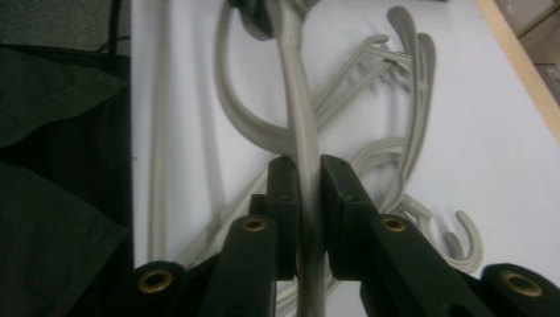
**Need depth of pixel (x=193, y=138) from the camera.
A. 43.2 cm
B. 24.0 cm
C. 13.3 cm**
B.

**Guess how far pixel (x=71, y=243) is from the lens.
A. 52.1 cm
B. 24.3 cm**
B.

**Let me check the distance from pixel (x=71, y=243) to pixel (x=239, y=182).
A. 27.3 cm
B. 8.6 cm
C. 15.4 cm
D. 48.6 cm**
C.

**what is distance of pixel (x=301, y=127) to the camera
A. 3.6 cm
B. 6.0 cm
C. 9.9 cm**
C.

